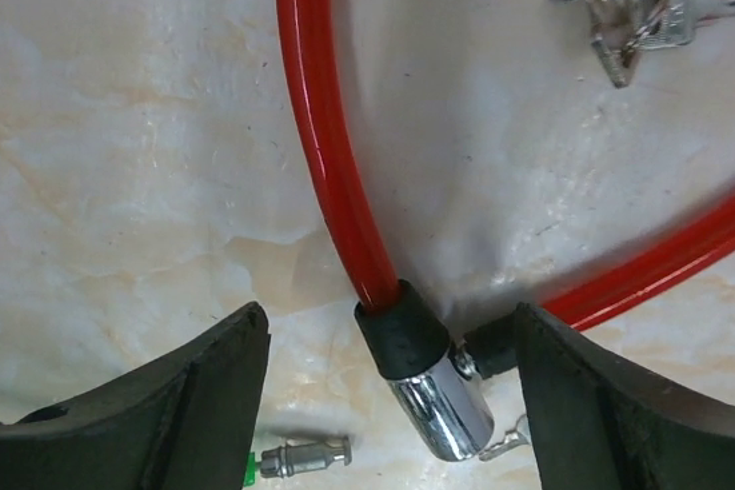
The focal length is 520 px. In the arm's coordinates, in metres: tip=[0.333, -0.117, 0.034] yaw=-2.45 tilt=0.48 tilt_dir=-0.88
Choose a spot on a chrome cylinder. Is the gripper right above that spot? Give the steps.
Chrome cylinder: at (450, 413)
Where the gripper would land: (393, 317)
Gap right in the image ≈ 0.017 m
Gap up in the image ≈ -0.034 m
Image right, in the arm's axes = (cos(yaw), sin(yaw)) = (cos(-2.45), sin(-2.45)) = (-0.770, -0.638)
Image up, in the arm's axes = (-sin(yaw), cos(yaw)) = (0.638, -0.770)
Move = gap right * image right + gap up * image up = 0.017 * (-0.770, -0.638) + (-0.034) * (0.638, -0.770) = (-0.035, 0.015) m
Goal = tip + move = (0.333, -0.117) + (-0.035, 0.015) = (0.298, -0.102) m
Length of the move = sqrt((-0.035)^2 + 0.015^2) = 0.038 m
Lined up (within 0.02 m)? 0.038 >= 0.02, so no
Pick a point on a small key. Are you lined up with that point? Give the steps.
Small key: at (698, 3)
Where the gripper would land: (393, 317)
Gap right in the image ≈ 0.078 m
Gap up in the image ≈ 0.081 m
Image right, in the arm's axes = (cos(yaw), sin(yaw)) = (cos(-2.45), sin(-2.45)) = (-0.770, -0.638)
Image up, in the arm's axes = (-sin(yaw), cos(yaw)) = (0.638, -0.770)
Move = gap right * image right + gap up * image up = 0.078 * (-0.770, -0.638) + 0.081 * (0.638, -0.770) = (-0.008, -0.112) m
Goal = tip + move = (0.333, -0.117) + (-0.008, -0.112) = (0.325, -0.229) m
Length of the move = sqrt((-0.008)^2 + (-0.112)^2) = 0.112 m
Lined up (within 0.02 m)? 0.112 >= 0.02, so no
